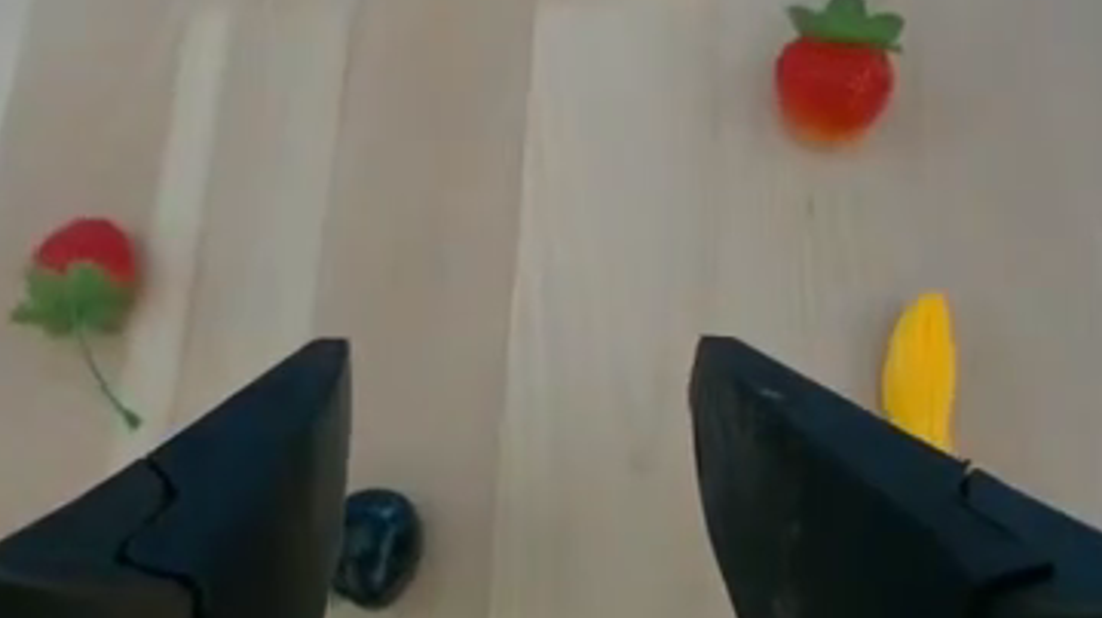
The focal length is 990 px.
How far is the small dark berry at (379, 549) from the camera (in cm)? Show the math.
True span ≈ 2.4 cm
Endpoints: (371, 608), (389, 490)
Span in the image = √((389 - 371)² + (608 - 490)²) = 119 px
Depth = focal length · true span / span in the image = 990 · 2.4 / 119 = 20.0 cm
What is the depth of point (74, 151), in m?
0.264
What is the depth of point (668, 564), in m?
0.217
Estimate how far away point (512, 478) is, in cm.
22.6
